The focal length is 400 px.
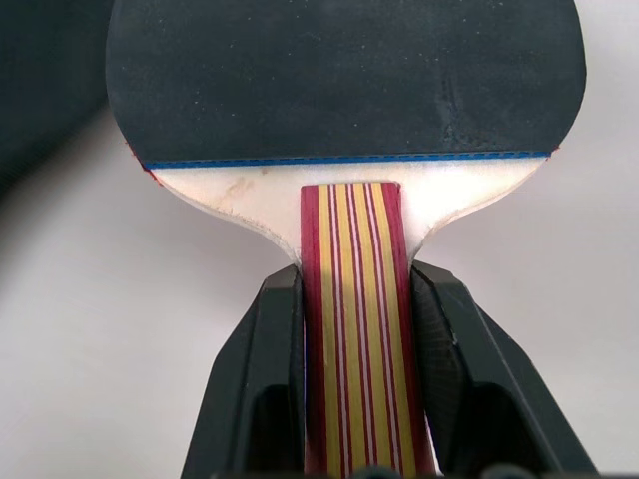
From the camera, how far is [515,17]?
110 mm

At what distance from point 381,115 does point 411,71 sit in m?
0.015

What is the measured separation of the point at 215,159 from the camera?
10.3 cm

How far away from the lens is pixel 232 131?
10.5cm

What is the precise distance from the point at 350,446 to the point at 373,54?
97 millimetres

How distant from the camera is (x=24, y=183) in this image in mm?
186

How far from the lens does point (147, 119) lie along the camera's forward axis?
0.346 feet

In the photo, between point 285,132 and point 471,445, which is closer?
point 471,445

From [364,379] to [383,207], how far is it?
0.132ft

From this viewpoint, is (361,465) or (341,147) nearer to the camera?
(361,465)

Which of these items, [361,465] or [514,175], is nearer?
[361,465]

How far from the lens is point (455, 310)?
0.230 ft

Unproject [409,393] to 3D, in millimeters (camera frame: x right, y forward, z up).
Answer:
(19, 77, -30)

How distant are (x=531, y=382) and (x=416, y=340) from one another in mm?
24

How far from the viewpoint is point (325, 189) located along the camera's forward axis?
0.098m

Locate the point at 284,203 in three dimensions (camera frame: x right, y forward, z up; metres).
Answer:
(-0.008, 0.101, 0.009)

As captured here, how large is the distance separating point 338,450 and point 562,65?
0.115 metres

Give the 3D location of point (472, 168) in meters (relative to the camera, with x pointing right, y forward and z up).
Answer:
(0.042, 0.104, 0.019)

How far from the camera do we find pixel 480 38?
109 millimetres

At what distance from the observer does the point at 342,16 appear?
0.363ft

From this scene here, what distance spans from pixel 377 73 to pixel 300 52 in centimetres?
2.2
